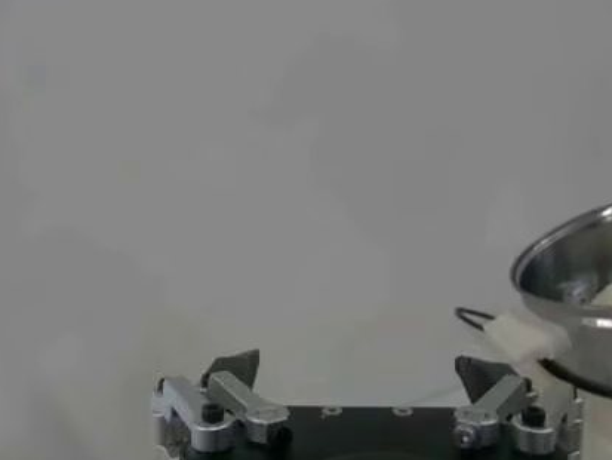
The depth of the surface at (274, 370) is 677 mm.
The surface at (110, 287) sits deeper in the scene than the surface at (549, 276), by 190 mm.
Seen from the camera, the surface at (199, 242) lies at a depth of 657 mm.
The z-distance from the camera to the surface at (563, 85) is 641 mm.
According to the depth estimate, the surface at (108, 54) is 633 mm from the camera.
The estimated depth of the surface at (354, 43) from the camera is 631 mm.
